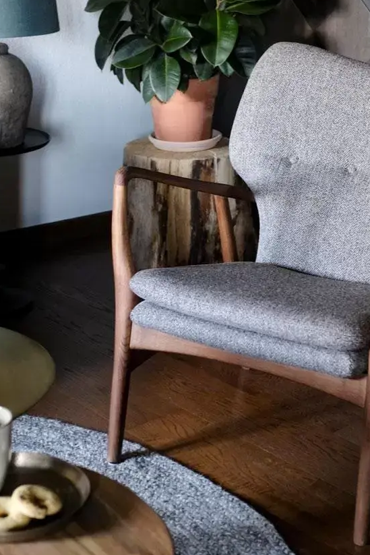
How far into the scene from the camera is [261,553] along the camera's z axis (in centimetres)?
184

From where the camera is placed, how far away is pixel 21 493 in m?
1.25

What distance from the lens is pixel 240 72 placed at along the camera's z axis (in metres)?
3.15

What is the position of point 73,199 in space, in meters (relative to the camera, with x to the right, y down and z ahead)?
(-0.43, -0.30, 3.80)

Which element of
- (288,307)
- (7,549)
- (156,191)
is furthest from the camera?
(156,191)

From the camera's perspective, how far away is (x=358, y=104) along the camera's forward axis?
232 cm

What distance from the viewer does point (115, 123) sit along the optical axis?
12.7 feet

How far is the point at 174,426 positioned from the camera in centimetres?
237

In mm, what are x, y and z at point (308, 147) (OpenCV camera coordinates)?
(294, -310, 2367)

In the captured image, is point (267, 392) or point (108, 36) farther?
point (108, 36)

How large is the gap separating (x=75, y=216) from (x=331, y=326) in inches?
82.9

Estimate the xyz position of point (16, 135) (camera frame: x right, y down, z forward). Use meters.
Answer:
(-0.51, -0.42, 2.97)

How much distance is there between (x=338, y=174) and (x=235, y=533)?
0.90 meters

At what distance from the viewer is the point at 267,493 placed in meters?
2.07

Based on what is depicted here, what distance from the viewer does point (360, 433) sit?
7.72ft

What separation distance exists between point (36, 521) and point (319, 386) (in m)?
0.84

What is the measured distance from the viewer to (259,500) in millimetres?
2041

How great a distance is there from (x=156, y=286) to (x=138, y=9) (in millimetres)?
1340

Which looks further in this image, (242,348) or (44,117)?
(44,117)

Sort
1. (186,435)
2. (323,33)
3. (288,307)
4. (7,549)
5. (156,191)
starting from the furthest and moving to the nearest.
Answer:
1. (323,33)
2. (156,191)
3. (186,435)
4. (288,307)
5. (7,549)

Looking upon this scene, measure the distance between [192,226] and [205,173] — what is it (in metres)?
0.17

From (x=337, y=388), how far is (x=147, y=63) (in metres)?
1.48

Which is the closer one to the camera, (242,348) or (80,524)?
(80,524)
